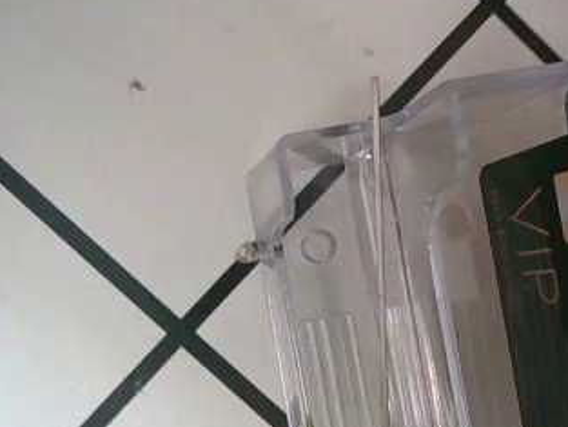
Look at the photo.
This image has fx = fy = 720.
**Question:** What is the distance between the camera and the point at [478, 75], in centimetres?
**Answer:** 15.8 centimetres

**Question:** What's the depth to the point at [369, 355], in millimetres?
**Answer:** 151 millimetres

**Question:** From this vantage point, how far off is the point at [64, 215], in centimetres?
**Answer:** 15.2 centimetres

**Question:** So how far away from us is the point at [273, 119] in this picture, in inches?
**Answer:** 6.1 inches

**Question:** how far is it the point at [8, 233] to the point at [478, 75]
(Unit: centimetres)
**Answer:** 10.5 centimetres

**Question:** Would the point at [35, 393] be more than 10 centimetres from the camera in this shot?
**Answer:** Yep

